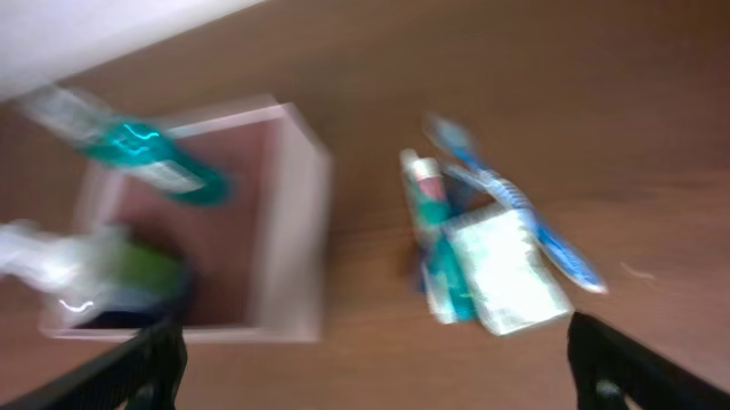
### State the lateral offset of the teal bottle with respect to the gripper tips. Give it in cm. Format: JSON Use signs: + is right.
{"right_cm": -21.1}

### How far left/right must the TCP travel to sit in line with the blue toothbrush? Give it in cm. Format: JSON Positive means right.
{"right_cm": 8.5}

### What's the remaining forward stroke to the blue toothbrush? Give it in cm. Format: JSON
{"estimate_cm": 28.7}

